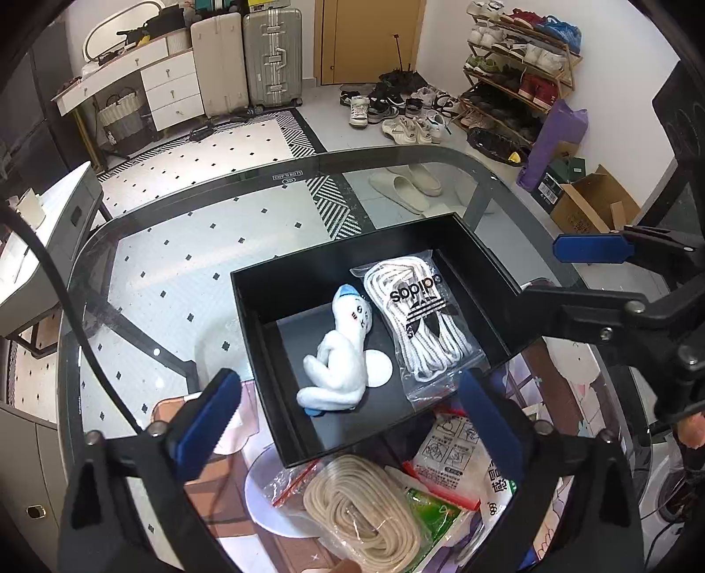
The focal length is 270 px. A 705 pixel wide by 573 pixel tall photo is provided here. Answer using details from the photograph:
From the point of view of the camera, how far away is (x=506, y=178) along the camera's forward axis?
0.795 m

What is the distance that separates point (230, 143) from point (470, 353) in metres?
1.492

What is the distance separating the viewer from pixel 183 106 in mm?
1141

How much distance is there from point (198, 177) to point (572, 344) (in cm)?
136.6

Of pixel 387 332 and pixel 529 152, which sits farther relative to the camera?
pixel 529 152

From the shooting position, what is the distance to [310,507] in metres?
0.132

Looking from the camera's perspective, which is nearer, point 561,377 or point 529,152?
point 561,377

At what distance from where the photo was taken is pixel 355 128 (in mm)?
1303

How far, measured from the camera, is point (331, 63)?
1602 millimetres

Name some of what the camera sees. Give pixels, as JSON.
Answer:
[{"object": "glass bench", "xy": [176, 265]}]

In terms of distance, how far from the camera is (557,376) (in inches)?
8.10

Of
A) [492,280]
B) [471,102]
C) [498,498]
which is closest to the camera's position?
[498,498]

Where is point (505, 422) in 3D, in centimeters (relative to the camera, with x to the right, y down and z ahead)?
(5.0, 4.2, 7.0)

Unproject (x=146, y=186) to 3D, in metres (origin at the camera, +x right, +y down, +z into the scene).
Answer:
(-1.040, -0.541, 1.001)

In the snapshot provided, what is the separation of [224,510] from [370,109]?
5.560 feet

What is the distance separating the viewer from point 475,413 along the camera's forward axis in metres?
0.091

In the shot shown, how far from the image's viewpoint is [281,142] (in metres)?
1.179

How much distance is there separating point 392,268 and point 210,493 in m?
0.227
